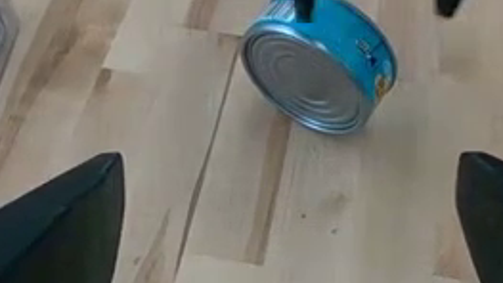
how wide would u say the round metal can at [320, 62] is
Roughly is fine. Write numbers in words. seventy-five millimetres
